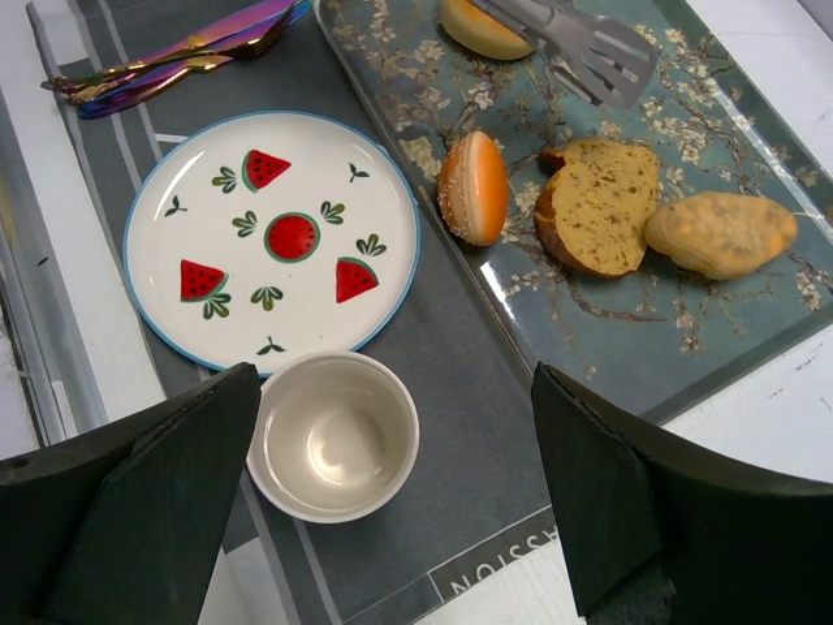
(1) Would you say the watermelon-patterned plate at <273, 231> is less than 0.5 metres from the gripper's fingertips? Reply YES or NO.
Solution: YES
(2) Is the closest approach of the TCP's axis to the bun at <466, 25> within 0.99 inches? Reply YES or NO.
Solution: NO
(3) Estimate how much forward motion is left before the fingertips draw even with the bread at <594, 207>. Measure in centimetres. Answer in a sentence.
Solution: Only counting the approach direction, the bread at <594, 207> is forward of the fingertip plane by 21.9 centimetres.
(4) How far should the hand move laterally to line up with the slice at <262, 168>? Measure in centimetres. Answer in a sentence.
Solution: The arm's lateral step to align the jaws with the slice at <262, 168> is 11.3 centimetres to the left.
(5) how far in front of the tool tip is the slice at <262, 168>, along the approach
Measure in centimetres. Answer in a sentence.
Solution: The forward offset of the slice at <262, 168> from the gripper's fingertips along the tool axis is 25.2 centimetres.
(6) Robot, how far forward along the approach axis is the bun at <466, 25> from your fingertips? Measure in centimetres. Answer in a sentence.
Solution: In the pointing direction, the distance still to close between the jaws and the bun at <466, 25> is 36.8 centimetres.
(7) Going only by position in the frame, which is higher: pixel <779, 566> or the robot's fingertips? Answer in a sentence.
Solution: In the frame, the robot's fingertips appear higher than pixel <779, 566>.
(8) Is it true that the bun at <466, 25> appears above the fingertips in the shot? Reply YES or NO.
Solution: YES.
